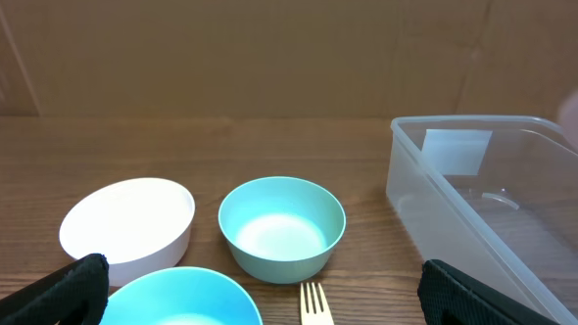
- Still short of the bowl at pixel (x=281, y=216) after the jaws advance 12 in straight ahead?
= No
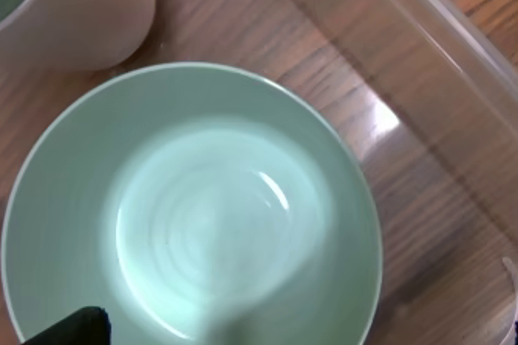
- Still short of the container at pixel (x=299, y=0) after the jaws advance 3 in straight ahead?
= Yes
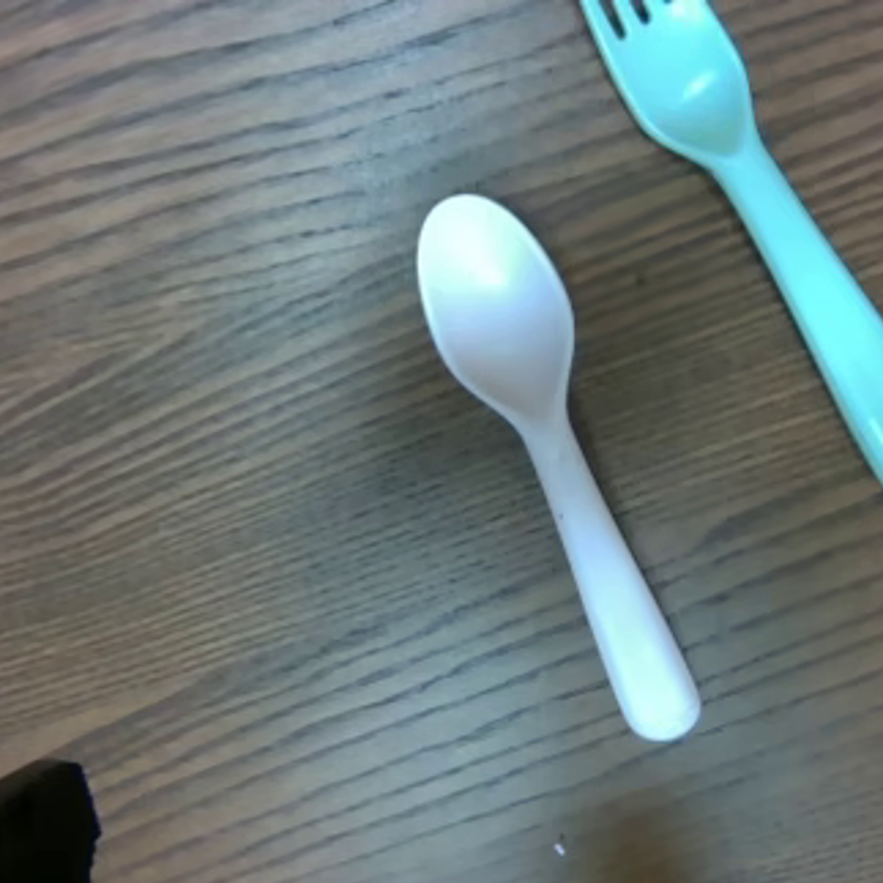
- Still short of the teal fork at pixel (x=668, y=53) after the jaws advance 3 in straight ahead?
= Yes
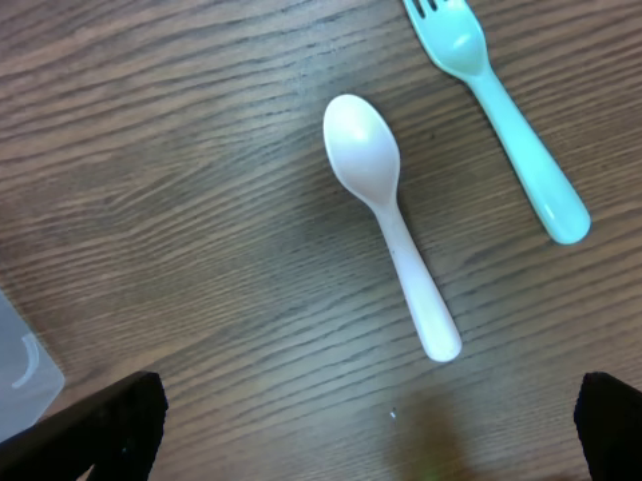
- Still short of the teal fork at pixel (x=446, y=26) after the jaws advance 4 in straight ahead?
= Yes
